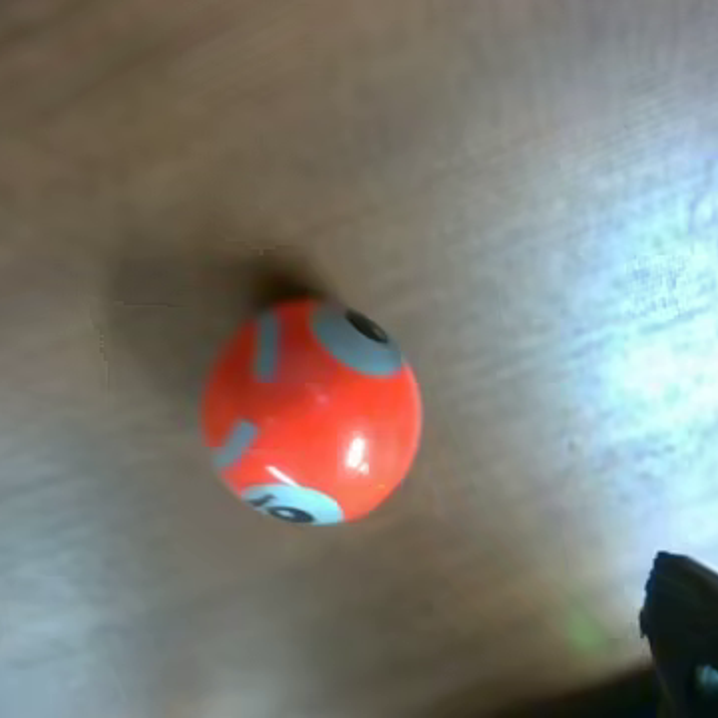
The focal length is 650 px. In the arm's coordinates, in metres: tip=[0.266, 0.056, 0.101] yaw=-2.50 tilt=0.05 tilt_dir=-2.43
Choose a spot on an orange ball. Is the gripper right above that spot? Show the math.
Orange ball: pixel (312, 397)
Spot straight below the gripper: (287, 404)
Gap right in the picture ≈ 0.006 m
Gap up in the picture ≈ 0.001 m
Picture right, in the arm's axes = (cos(yaw), sin(yaw)) = (cos(-2.50), sin(-2.50)) = (-0.801, -0.598)
Picture up, in the arm's axes = (-sin(yaw), cos(yaw)) = (0.598, -0.801)
Move = gap right · picture right + gap up · picture up = 0.006 · (-0.801, -0.598) + 0.001 · (0.598, -0.801) = (-0.004, -0.004) m
New position = tip + move = (0.266, 0.056) + (-0.004, -0.004) = (0.262, 0.052) m
Distance to move = √((-0.004)² + (-0.004)²) = 0.006 m
Lined up (within 0.02 m)? 0.006 < 0.02, so yes
